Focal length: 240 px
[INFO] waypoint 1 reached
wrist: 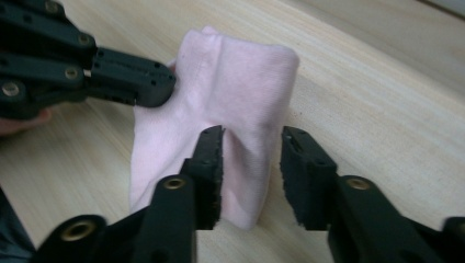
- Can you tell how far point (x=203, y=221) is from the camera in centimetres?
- From the viewpoint of this photo, point (x=203, y=221) is 7.2 centimetres away.
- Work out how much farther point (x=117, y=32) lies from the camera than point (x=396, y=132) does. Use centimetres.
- Taking point (x=396, y=132) as the reference, point (x=117, y=32) is farther away by 6.3 centimetres.
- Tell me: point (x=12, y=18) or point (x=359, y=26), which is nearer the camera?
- Between point (x=12, y=18) and point (x=359, y=26), the one more in the foreground is point (x=12, y=18).
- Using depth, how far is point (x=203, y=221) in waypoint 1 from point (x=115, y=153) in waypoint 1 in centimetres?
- The distance of point (x=203, y=221) in waypoint 1 from point (x=115, y=153) in waypoint 1 is about 10.5 centimetres.
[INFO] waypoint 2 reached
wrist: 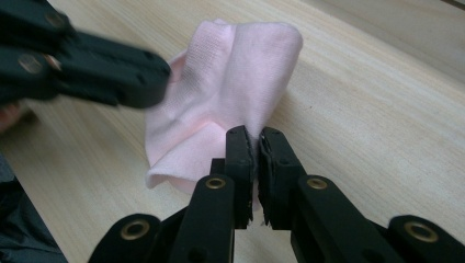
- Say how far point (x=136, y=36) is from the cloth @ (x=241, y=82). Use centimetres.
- Taking depth into account, point (x=136, y=36) and the cloth @ (x=241, y=82) are 13.1 centimetres apart.
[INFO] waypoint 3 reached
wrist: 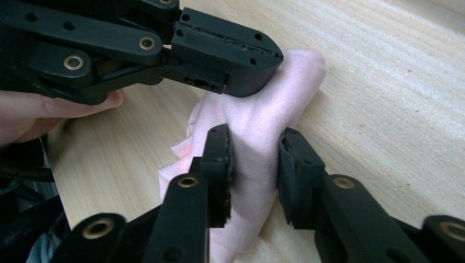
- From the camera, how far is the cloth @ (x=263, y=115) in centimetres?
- The z-distance from the camera to the cloth @ (x=263, y=115) is 8.6 centimetres.
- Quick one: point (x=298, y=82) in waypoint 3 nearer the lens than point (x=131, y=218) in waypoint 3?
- yes
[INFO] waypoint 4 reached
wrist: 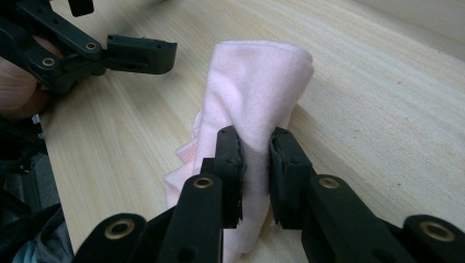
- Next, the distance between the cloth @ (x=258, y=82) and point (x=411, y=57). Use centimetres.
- The cloth @ (x=258, y=82) and point (x=411, y=57) are 8.0 centimetres apart.
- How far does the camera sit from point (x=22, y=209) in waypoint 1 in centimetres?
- Relative to the camera, point (x=22, y=209) in waypoint 1 sits at a depth of 15.4 centimetres.
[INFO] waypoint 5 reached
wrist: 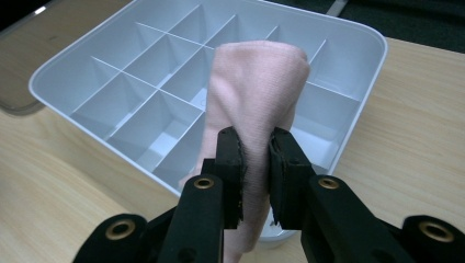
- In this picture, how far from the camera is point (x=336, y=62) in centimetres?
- The estimated depth of point (x=336, y=62) from the camera is 27.7 centimetres.
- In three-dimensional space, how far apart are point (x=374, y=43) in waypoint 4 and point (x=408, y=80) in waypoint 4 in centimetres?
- The 3D distance between point (x=374, y=43) in waypoint 4 and point (x=408, y=80) in waypoint 4 comes to 2.6 centimetres.
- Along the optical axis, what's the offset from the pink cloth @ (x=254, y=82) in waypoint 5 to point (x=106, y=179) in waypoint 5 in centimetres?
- The distance from the camera to point (x=106, y=179) in waypoint 5 exceeds that to the pink cloth @ (x=254, y=82) in waypoint 5 by 17.8 centimetres.
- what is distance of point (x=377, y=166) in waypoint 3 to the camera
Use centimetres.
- Along the camera's viewing axis, point (x=377, y=166) in waypoint 3 is 9.9 centimetres out.
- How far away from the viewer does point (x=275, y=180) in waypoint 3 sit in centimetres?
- As far as I can tell, point (x=275, y=180) in waypoint 3 is 8.8 centimetres from the camera.
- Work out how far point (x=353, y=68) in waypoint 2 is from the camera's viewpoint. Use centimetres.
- The camera is separated from point (x=353, y=68) in waypoint 2 by 14.0 centimetres.
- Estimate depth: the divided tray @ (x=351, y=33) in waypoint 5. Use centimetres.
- The camera is separated from the divided tray @ (x=351, y=33) in waypoint 5 by 24.7 centimetres.
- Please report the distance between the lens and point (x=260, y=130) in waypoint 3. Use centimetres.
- Relative to the camera, point (x=260, y=130) in waypoint 3 sits at a depth of 8.5 centimetres.
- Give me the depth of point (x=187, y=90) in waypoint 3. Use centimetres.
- The distance from the camera to point (x=187, y=90) in waypoint 3 is 14.8 centimetres.
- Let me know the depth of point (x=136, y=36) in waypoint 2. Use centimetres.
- Point (x=136, y=36) in waypoint 2 lies at roughly 18.4 centimetres from the camera.
